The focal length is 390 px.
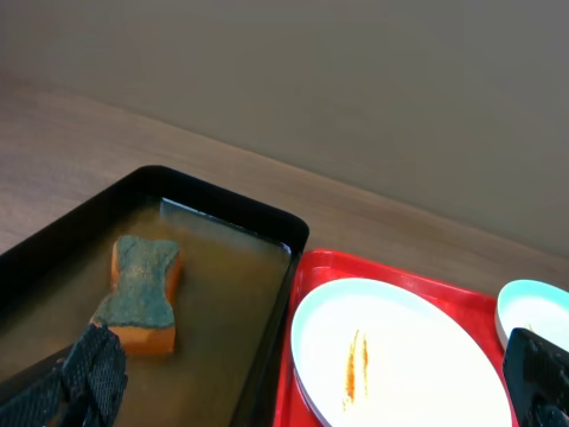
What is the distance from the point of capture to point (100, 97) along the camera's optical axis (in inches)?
24.84

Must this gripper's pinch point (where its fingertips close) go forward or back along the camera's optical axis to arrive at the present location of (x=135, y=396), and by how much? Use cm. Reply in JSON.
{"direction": "forward", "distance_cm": 14.7}

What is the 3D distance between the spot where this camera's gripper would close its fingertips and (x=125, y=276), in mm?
232

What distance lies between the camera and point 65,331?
26.5 cm

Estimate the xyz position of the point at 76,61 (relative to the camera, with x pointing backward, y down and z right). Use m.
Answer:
(-0.609, -0.233, -0.316)

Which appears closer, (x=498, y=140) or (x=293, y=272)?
(x=293, y=272)

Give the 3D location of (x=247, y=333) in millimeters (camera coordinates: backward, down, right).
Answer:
(-305, 95, -29)

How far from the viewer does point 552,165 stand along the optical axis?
56.9cm

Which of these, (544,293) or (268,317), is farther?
(544,293)

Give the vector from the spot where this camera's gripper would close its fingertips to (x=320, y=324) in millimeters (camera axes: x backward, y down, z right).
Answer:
(-235, 62, 25)

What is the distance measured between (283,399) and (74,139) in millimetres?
424

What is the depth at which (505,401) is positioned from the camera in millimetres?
300

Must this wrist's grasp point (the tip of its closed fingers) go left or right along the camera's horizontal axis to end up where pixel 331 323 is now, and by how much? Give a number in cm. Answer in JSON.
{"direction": "right", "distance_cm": 3.5}

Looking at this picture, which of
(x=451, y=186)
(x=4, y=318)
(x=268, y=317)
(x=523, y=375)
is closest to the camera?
(x=523, y=375)

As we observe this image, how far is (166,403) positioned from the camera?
0.798 feet

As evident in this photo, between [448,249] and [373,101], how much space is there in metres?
0.243

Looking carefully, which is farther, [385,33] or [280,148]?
[280,148]

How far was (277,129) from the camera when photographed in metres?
0.611

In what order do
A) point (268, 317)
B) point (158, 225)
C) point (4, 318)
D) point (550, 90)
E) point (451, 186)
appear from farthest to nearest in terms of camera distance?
1. point (451, 186)
2. point (550, 90)
3. point (158, 225)
4. point (268, 317)
5. point (4, 318)

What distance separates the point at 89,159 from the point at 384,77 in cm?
40.7

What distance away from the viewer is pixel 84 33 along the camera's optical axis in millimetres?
587

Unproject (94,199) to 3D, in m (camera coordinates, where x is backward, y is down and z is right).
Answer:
(-0.340, -0.012, -0.161)

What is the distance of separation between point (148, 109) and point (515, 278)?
23.92 inches

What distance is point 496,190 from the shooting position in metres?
0.602

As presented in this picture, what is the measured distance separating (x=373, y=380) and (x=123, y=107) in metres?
0.554

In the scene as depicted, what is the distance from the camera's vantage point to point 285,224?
1.345 ft

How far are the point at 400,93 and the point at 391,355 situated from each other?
0.385m
